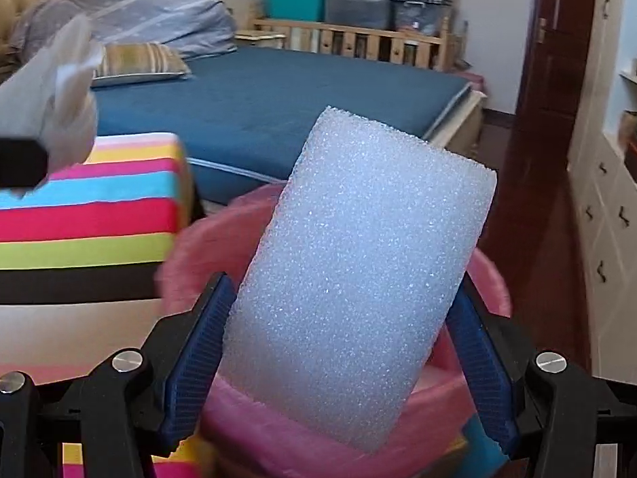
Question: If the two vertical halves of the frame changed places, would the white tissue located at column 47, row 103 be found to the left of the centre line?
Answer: no

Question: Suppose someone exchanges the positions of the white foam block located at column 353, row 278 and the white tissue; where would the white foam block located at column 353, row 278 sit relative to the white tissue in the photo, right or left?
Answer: left

